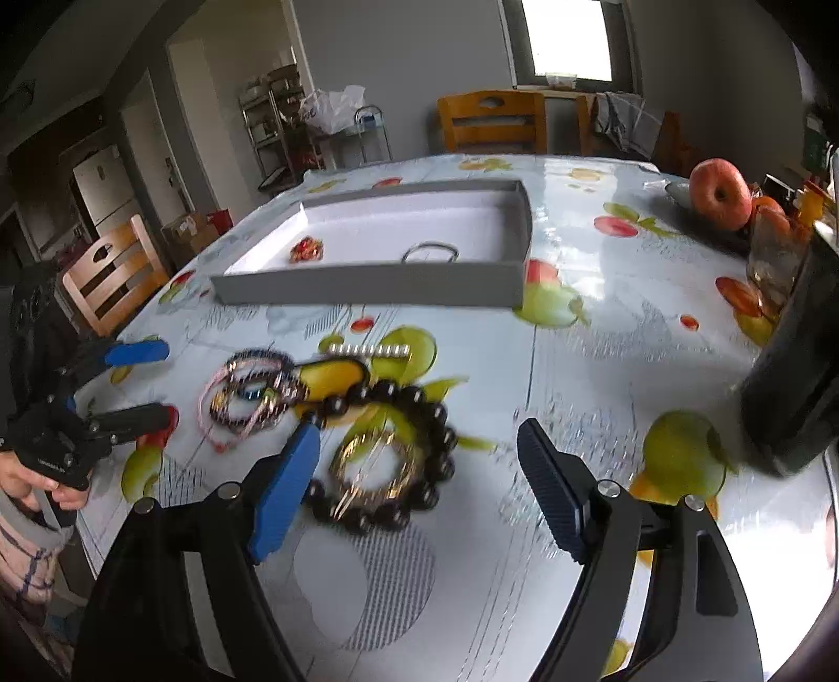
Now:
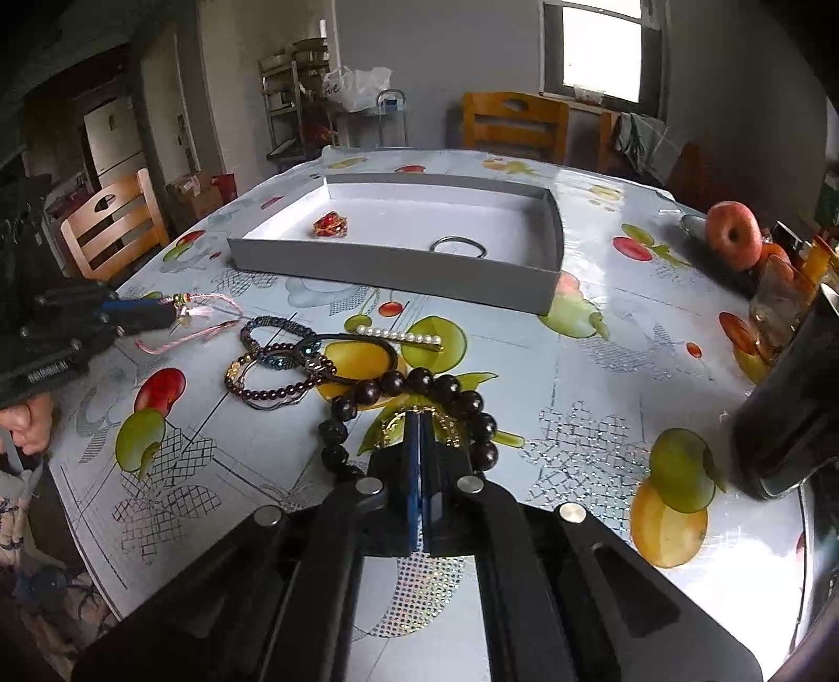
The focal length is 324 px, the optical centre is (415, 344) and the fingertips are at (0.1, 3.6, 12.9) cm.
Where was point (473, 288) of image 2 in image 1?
[441, 292]
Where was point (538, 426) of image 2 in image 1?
[511, 427]
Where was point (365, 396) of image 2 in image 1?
[332, 411]
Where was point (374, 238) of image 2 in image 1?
[350, 256]
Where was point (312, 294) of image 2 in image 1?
[288, 320]
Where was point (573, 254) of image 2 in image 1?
[551, 242]
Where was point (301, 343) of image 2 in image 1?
[277, 371]
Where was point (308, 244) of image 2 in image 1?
[285, 271]
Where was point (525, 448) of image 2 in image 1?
[497, 453]
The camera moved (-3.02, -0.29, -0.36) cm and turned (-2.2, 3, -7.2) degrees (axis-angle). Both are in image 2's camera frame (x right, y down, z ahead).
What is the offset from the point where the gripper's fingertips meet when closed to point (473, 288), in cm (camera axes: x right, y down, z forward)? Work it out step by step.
Same point in image 1: (441, 292)
Lens distortion: small
Corrected for the turn = (441, 292) rotated by (2.2, -3, 7.2) degrees = (431, 282)
Disparity in x = 431 − 473 = -42 px
Pixels from centre = 431 − 415 = 16 px
Depth = (focal length × move right − pixels from centre × move ahead) / disparity = (324 × (-3.02) − 16 × (-0.36)) / (-42) = (-978.48 − (-5.76)) / (-42) = -972.72 / (-42) = 23.2 cm
Right of the camera = (x − centre x) × depth / focal length = (473 − 415) × 23.2 / 324 = 4.2 cm
Down from the camera = (y − centre y) × depth / focal length = (288 − 344) × 23.2 / 324 = -4.0 cm
Offset = (right, down, depth) − fingertips = (4.2, -4.0, 23.2) − (0.1, 3.6, 12.9) = (4.1, -7.6, 10.3) cm
Is that point where the fingertips would close? no
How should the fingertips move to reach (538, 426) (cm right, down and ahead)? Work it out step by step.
Same point in image 1: (511, 427)
Lens distortion: too large to triangulate
Depth by eye ≈ 15.8 cm
Right of the camera ≈ 6.5 cm
Down from the camera ≈ 4.3 cm
Offset = (right, down, depth) − fingertips = (6.5, 4.3, 15.8) − (0.1, 3.6, 12.9) = (6.4, 0.7, 2.9) cm
Is that point where the fingertips would close? no
